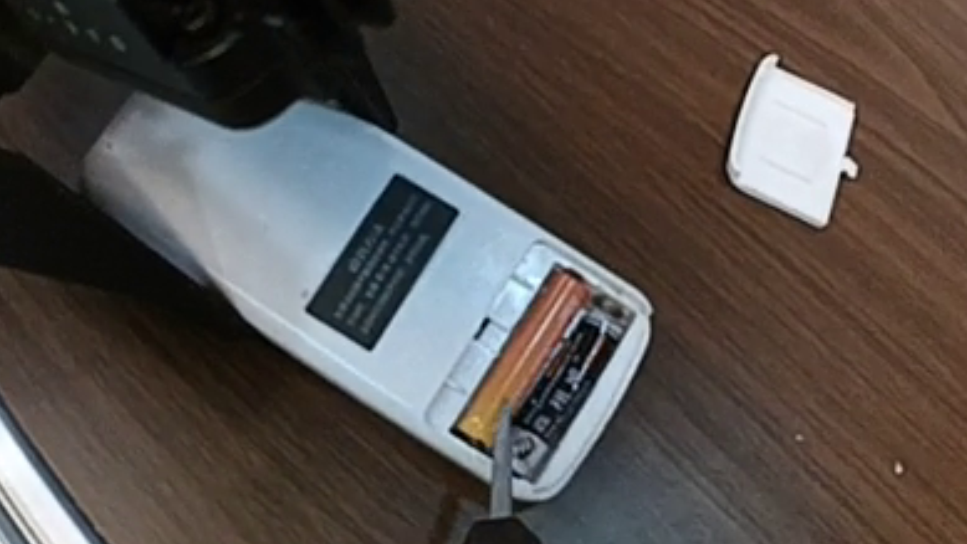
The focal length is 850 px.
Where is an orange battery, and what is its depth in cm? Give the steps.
Pixel: (563, 299)
Edges: (469, 438), (577, 277)
Span in the image = sqrt((577 - 469)**2 + (438 - 277)**2) = 194 px
Physical span ~ 4.3 cm
Depth = focal length * physical span / span in the image = 850 * 4.3 / 194 = 18.8 cm
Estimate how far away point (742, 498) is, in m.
0.195
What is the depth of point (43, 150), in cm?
22.1
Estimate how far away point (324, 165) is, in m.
0.182
